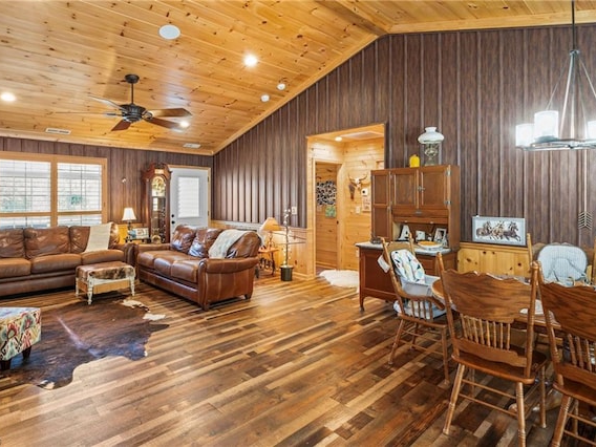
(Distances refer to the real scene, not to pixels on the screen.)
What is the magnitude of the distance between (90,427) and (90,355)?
1.28m

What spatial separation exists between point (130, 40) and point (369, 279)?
4.27 m

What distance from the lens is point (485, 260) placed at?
4775mm

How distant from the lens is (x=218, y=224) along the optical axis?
905cm

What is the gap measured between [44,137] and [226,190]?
144 inches

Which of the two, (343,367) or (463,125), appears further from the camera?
(463,125)

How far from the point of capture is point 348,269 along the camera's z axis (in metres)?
7.90

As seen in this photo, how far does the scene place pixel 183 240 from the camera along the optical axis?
21.3 feet

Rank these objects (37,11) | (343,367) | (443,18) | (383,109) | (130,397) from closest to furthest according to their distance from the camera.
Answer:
(130,397) → (343,367) → (37,11) → (443,18) → (383,109)

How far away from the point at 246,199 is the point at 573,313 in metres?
6.93

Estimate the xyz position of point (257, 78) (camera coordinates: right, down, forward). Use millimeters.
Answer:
(-667, -2392, 6193)

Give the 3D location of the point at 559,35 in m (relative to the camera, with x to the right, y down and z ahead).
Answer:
(2.88, -2.07, 4.19)

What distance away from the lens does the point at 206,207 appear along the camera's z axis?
9.07m

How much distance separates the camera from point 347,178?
786 centimetres

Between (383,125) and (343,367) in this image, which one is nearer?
(343,367)

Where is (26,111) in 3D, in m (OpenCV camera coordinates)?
(-4.26, -1.75, 5.84)

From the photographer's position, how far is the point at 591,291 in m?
1.78

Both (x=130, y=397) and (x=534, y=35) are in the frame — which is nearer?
(x=130, y=397)

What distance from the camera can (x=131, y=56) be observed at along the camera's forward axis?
16.1 ft

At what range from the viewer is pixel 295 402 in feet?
8.93

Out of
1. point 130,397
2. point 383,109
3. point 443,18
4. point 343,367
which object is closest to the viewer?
point 130,397

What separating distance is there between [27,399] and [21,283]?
3.45 meters

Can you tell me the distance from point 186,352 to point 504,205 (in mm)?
3965
